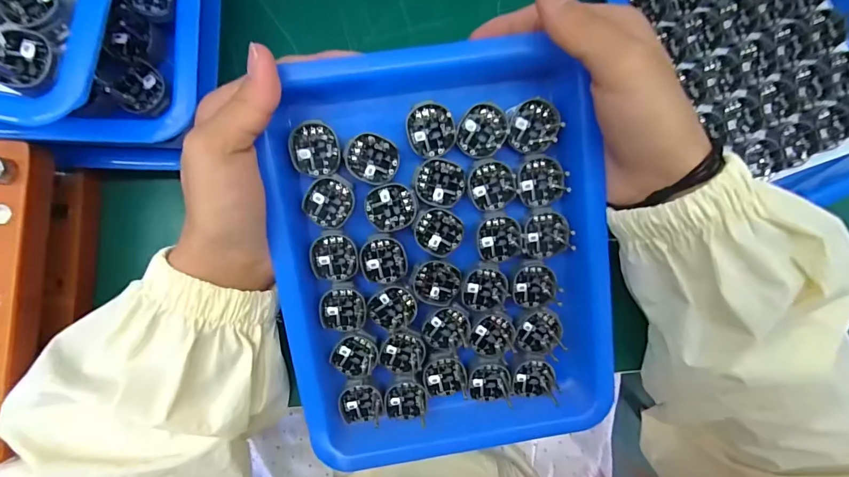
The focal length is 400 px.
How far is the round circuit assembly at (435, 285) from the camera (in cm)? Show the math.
Endpoints: (409, 281), (461, 281)
Real span ≈ 2.9 cm
Span in the image = 461 − 409 = 52 px
Depth = focal length × real span ÷ span in the image = 400 × 2.9 ÷ 52 = 22.3 cm
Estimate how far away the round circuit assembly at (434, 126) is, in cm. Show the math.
Endpoints: (429, 102), (429, 158)
Real span ≈ 3.0 cm
Span in the image = 158 − 102 = 56 px
Depth = focal length × real span ÷ span in the image = 400 × 3.0 ÷ 56 = 21.4 cm
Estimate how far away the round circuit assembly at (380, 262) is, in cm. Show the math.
Endpoints: (383, 235), (383, 284)
Real span ≈ 2.7 cm
Span in the image = 284 − 235 = 49 px
Depth = focal length × real span ÷ span in the image = 400 × 2.7 ÷ 49 = 22.0 cm
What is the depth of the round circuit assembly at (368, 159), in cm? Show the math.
Endpoints: (344, 159), (399, 159)
Real span ≈ 2.9 cm
Span in the image = 399 − 344 = 55 px
Depth = focal length × real span ÷ span in the image = 400 × 2.9 ÷ 55 = 21.1 cm
